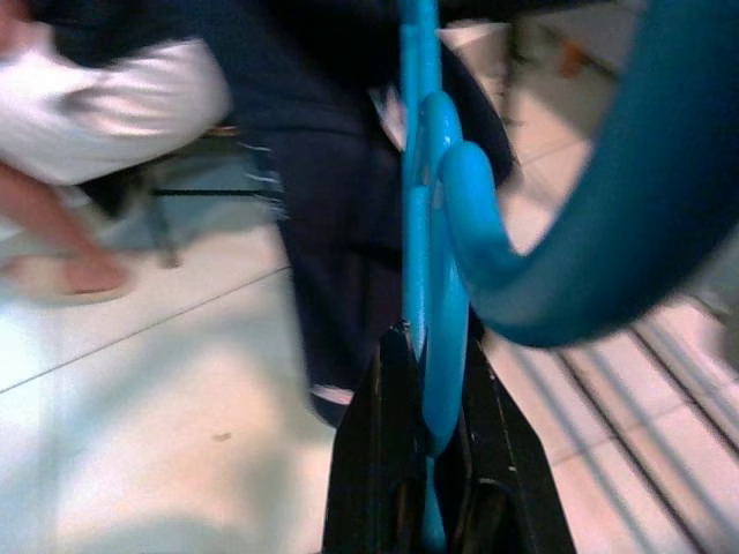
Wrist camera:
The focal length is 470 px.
Looking at this photo, would you say the surface at [103, 272] is nearer to the camera than the surface at [424, 423]? Answer: no
Looking at this photo, would you say the surface at [216, 337] is nearer to the camera than the surface at [551, 500]? Answer: no
Looking at this photo, would you say the surface at [164, 314] is nearer to the camera than the surface at [404, 450]? Answer: no
I'm wondering how far the surface at [404, 450] is from the surface at [217, 366]. Give it in centimeters. No need to be exact. Answer: 83
